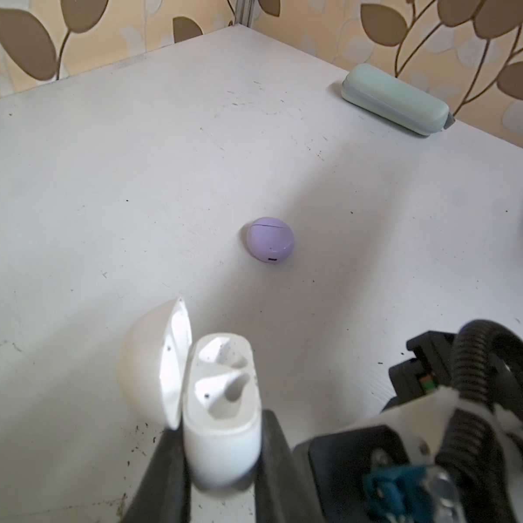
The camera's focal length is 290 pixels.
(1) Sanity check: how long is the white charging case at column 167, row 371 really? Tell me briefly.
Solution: Probably 49 mm.
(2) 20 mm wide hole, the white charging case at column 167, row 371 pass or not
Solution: No
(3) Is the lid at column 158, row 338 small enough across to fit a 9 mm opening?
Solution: No
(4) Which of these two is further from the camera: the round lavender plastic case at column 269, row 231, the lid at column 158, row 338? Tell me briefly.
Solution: Probably the round lavender plastic case.
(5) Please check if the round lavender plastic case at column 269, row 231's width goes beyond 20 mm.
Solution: Yes
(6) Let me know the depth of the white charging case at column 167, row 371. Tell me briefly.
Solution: The white charging case at column 167, row 371 sits about 79 mm away.
